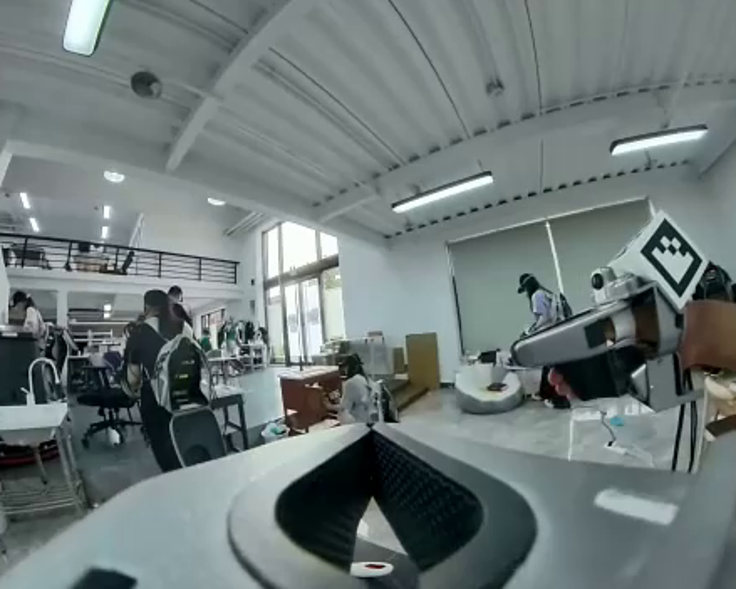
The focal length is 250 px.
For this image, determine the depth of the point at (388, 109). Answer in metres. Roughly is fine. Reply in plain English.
From the viewpoint of this photo, the point at (388, 109) is 1.9 meters away.

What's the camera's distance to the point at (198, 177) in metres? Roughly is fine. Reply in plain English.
The point at (198, 177) is at a depth of 2.1 meters.

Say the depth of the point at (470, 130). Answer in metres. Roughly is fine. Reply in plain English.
Seen from the camera, the point at (470, 130) lies at a depth of 2.1 meters.

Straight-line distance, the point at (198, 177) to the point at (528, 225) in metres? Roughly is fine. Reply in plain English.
From the point at (198, 177) to the point at (528, 225) it is 4.7 meters.

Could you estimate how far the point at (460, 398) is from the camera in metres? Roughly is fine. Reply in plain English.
The photo places the point at (460, 398) at a depth of 3.1 meters.

